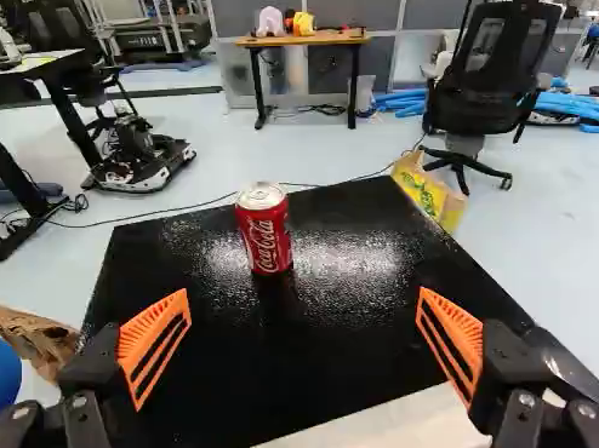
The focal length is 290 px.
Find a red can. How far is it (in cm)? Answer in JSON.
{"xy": [262, 202], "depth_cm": 29.7}
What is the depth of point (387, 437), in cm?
22.8
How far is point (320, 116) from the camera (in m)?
2.894
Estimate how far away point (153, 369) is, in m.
0.141
